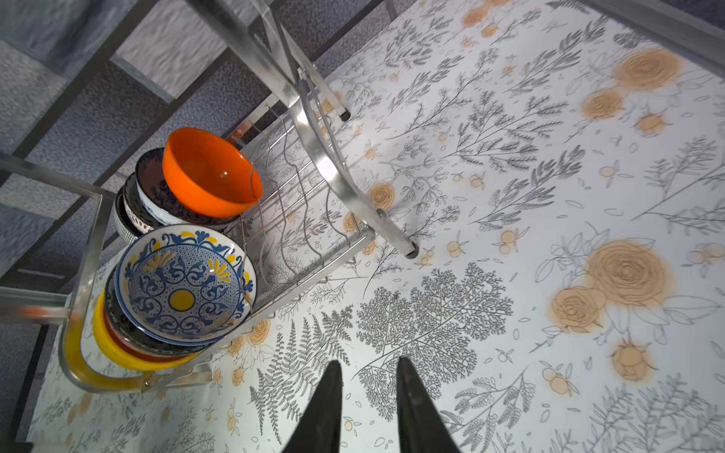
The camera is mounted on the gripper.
Of the two, the surface at 531,88 and the surface at 552,408, the farther is the surface at 531,88.
Going straight from the surface at 552,408 to the surface at 370,191 covers 24.4 cm.
The distance from the camera to the surface at 660,354 is 16.3 cm.
In this photo, of the surface at 378,290 and the surface at 610,304, the more distant one is the surface at 378,290.
The camera is separated from the surface at 370,191 by 31.4 cm.
